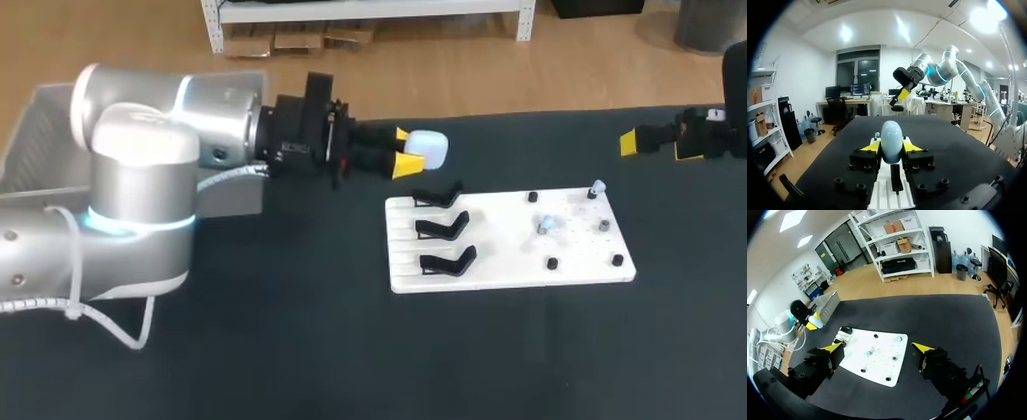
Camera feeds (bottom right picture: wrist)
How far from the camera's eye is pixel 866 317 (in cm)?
38.9

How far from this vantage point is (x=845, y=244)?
313.6 cm

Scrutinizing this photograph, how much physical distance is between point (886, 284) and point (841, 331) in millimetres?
1754

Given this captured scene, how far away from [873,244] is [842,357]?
365.9 centimetres

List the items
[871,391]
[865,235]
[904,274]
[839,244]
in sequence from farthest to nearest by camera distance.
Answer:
[839,244] > [865,235] > [904,274] > [871,391]

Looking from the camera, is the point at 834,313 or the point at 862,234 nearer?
the point at 834,313

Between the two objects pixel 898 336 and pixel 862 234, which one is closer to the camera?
pixel 898 336

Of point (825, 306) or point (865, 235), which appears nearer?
point (825, 306)

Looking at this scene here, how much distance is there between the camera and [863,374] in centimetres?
22.7

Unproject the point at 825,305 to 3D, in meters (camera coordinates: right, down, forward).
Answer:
(-0.329, -0.039, 0.478)

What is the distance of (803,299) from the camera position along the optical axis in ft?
10.41

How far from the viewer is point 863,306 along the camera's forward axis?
0.45 meters

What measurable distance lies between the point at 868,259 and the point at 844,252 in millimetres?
1306

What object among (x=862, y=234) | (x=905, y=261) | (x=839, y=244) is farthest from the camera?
(x=839, y=244)

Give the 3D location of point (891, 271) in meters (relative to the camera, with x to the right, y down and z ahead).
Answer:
(0.238, -0.883, 1.887)

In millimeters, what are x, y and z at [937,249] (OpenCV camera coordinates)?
(1075, -1198, 1235)

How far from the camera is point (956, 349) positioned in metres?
0.18

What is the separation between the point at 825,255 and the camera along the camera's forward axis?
12.234 feet

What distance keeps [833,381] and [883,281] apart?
6.941ft

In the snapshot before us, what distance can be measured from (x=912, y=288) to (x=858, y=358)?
157.3cm

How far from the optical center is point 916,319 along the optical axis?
0.30m

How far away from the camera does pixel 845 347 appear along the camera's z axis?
1.041ft

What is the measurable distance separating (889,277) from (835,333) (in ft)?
6.26
